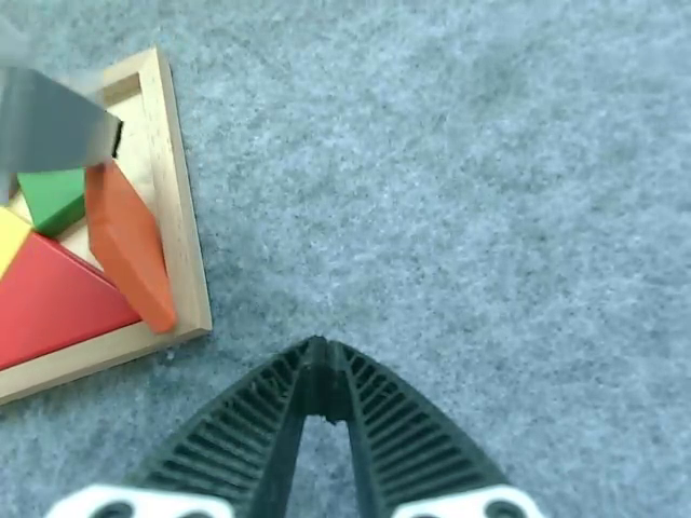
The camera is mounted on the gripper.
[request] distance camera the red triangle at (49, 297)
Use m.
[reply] 0.175
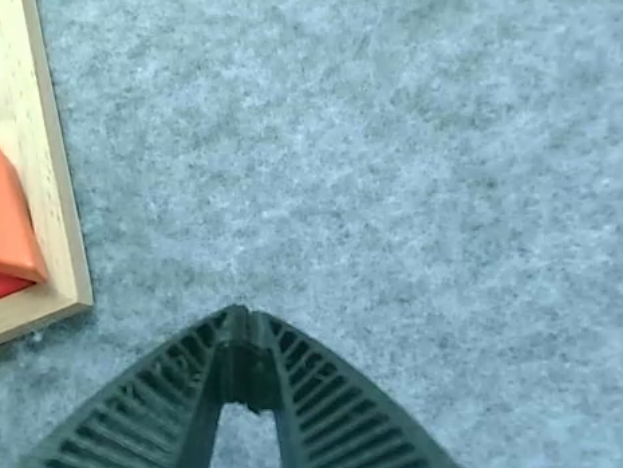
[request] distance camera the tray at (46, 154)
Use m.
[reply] 0.170
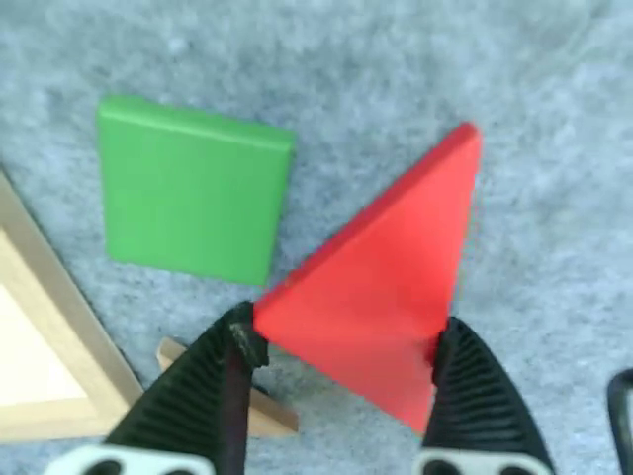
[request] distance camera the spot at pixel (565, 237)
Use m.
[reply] 0.103
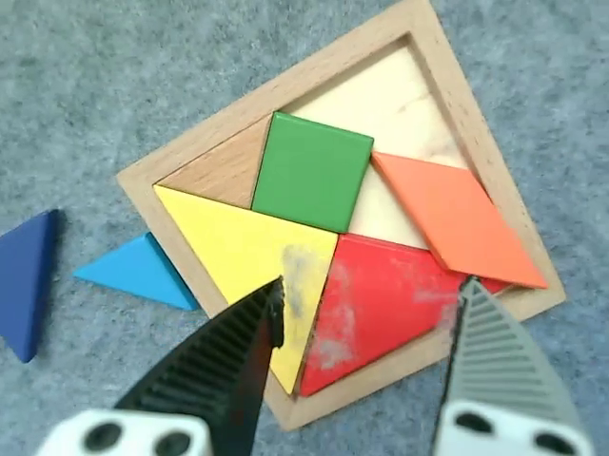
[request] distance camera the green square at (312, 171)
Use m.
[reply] 0.148
